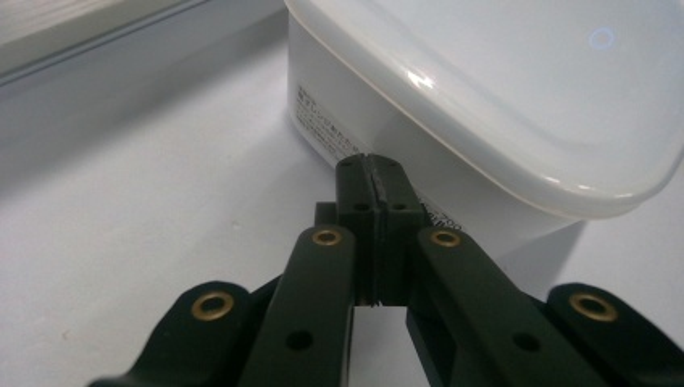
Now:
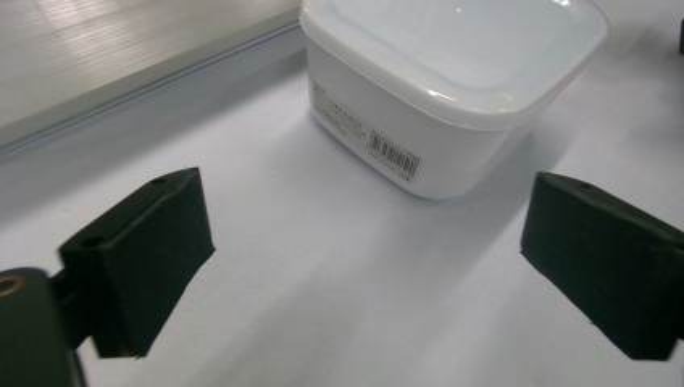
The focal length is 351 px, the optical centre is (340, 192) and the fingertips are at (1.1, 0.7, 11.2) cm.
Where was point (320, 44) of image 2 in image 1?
[319, 40]
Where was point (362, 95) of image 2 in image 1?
[380, 127]
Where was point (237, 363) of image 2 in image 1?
out of view
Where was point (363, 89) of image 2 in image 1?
[385, 120]
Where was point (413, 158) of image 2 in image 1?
[452, 224]
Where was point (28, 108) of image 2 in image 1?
out of view
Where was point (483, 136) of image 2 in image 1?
[552, 218]
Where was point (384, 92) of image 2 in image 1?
[422, 134]
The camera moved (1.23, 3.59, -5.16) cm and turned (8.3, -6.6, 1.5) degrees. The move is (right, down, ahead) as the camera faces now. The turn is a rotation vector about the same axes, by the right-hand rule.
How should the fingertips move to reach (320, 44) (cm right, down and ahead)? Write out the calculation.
Match in image 1: (319, 40)
Lens distortion: small
With the camera's turn undone = (319, 40) rotated by (-8.3, 6.6, -1.5) degrees = (356, 97)
Disparity in y = 97 - 44 = 53 px
Pixels from centre = 97 - 192 = -95 px
Depth = (focal length * move down - pixels from centre * move ahead) / disparity = (351 * 3.59 - (-95) * (-5.16)) / 53 = (1260.09 - 490.2) / 53 = 769.89 / 53 = 14.5 cm
Right of the camera = (x - centre x) * depth / focal length = (320 - 340) * 14.5 / 351 = -0.8 cm
Down from the camera = (y - centre y) * depth / focal length = (44 - 192) * 14.5 / 351 = -6.1 cm
From the fingertips = (right, down, depth) - fingertips = (-0.8, -6.1, 14.5) - (1.1, 0.7, 11.2) = (-1.9, -6.8, 3.3) cm
Between the fingers? no
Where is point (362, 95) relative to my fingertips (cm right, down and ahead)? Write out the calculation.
Match in image 1: (380, 127)
Lens distortion: small
With the camera's turn undone = (380, 127) rotated by (-8.3, 6.6, -1.5) degrees = (420, 176)
Disparity in y = 176 - 95 = 81 px
Pixels from centre = 176 - 192 = -16 px
Depth = (focal length * move down - pixels from centre * move ahead) / disparity = (351 * 3.59 - (-16) * (-5.16)) / 81 = (1260.09 - 82.56) / 81 = 1177.53 / 81 = 14.5 cm
Right of the camera = (x - centre x) * depth / focal length = (362 - 340) * 14.5 / 351 = 0.9 cm
Down from the camera = (y - centre y) * depth / focal length = (95 - 192) * 14.5 / 351 = -4.0 cm
From the fingertips = (right, down, depth) - fingertips = (0.9, -4.0, 14.5) - (1.1, 0.7, 11.2) = (-0.2, -4.7, 3.3) cm
Between the fingers? no
